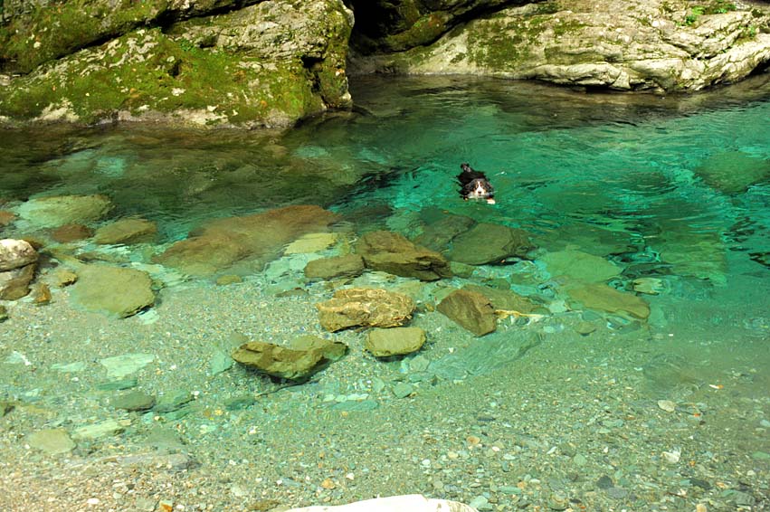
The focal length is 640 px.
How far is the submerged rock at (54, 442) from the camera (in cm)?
450.2
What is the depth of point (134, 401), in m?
4.980
